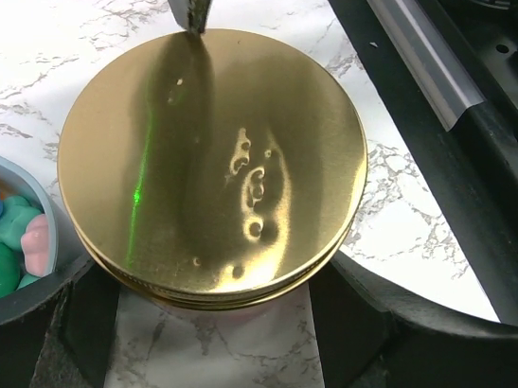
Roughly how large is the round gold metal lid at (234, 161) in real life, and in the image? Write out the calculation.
Physical span ≈ 8.1 cm
Endpoints: (58, 176), (366, 150)
Span in the image = √((366 - 58)² + (176 - 150)²) = 309 px
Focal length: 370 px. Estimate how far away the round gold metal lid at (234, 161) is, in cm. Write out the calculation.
Depth = focal length × physical span / span in the image = 370 × 8.1 / 309 = 9.7 cm
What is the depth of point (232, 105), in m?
0.10
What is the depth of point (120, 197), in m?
0.09
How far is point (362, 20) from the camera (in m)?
0.24
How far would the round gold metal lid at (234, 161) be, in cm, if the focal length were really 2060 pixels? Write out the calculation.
Depth = focal length × physical span / span in the image = 2060 × 8.1 / 309 = 54.0 cm
